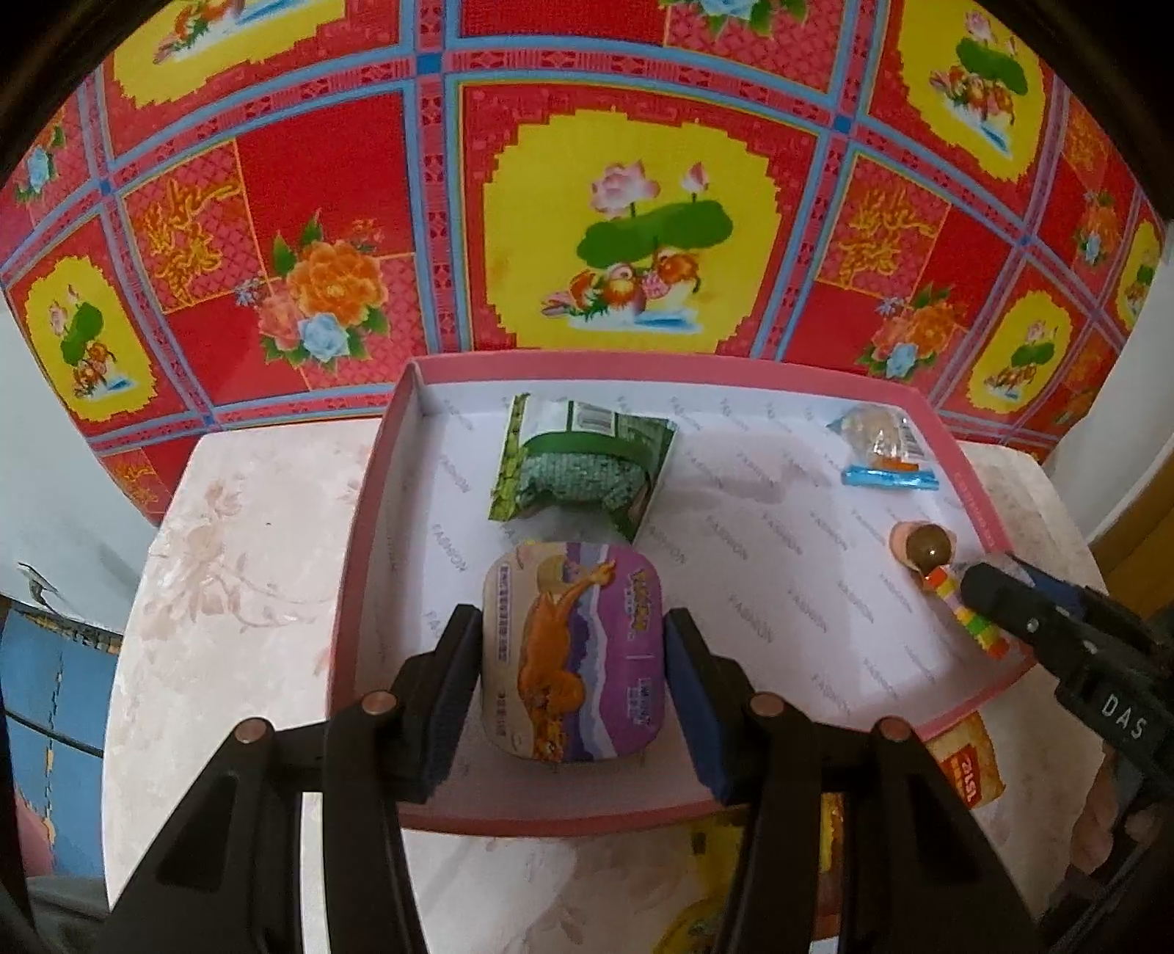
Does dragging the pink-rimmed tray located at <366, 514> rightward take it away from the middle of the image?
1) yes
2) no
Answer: 2
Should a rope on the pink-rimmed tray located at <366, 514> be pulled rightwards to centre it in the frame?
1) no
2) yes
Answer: 2
